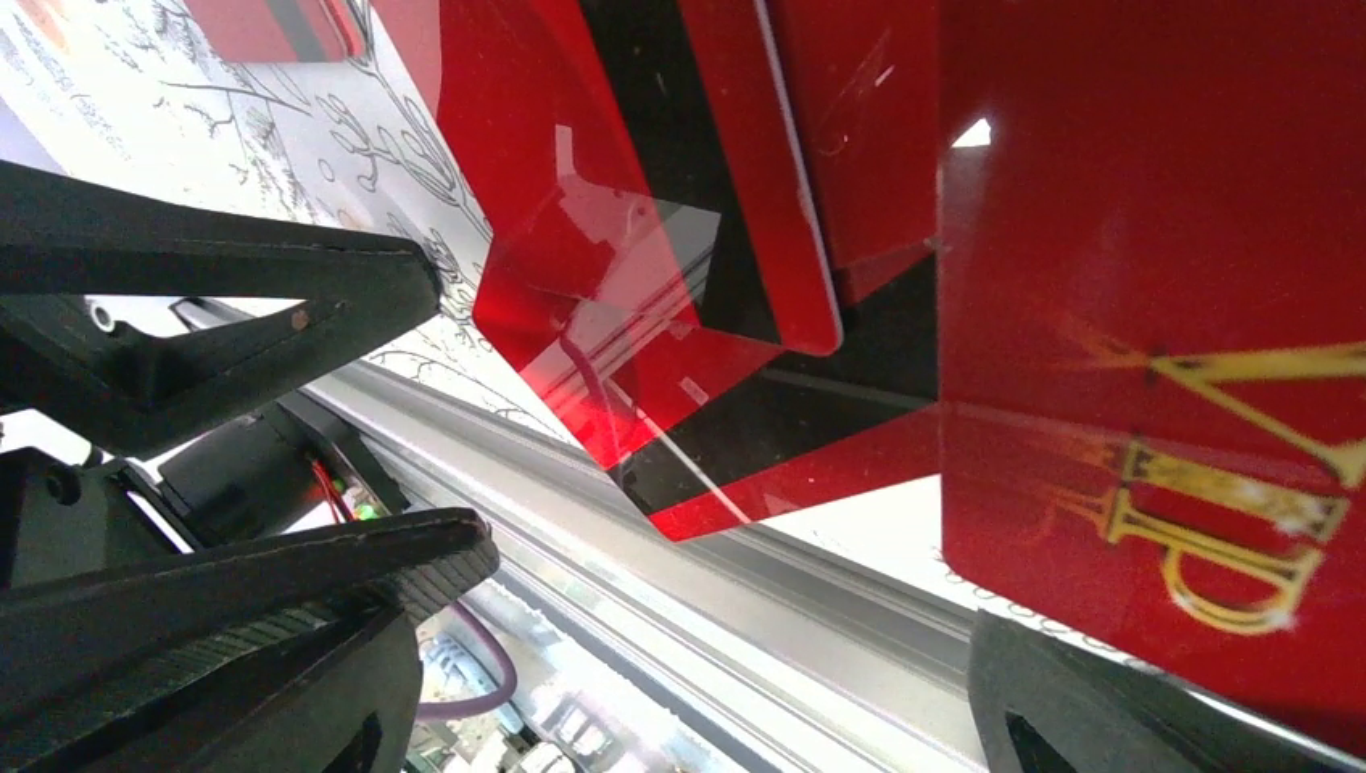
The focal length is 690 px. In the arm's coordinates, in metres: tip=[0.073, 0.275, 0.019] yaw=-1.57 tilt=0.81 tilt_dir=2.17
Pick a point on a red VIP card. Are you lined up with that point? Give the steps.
Red VIP card: at (1154, 269)
Going straight down, the gripper lands at: (760, 570)
Error right in the image ≈ 0.024 m
Error up in the image ≈ 0.069 m
Image right, in the arm's axes = (cos(yaw), sin(yaw)) = (cos(-1.57), sin(-1.57)) = (0.001, -1.000)
Image up, in the arm's axes = (-sin(yaw), cos(yaw)) = (1.000, 0.001)
Move = error right × image right + error up × image up = 0.024 × (0.001, -1.000) + 0.069 × (1.000, 0.001) = (0.069, -0.024) m
Target = tip + move = (0.073, 0.275) + (0.069, -0.024) = (0.142, 0.251) m
Length of the move = √(0.069² + (-0.024)²) = 0.073 m
Lined up (within 0.02 m)? 0.073 ≥ 0.02, so no
